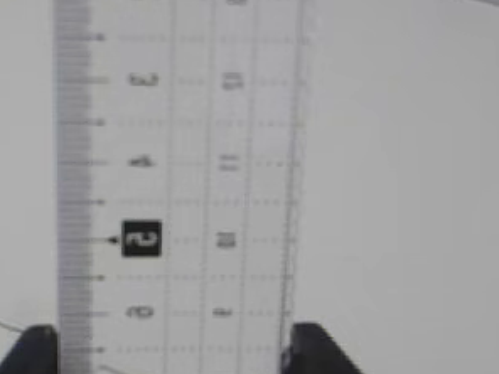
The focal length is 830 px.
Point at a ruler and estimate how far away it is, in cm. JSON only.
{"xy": [181, 140], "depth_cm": 10.6}
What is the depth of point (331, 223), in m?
0.45
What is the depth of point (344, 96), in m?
0.57
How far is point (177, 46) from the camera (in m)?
0.10
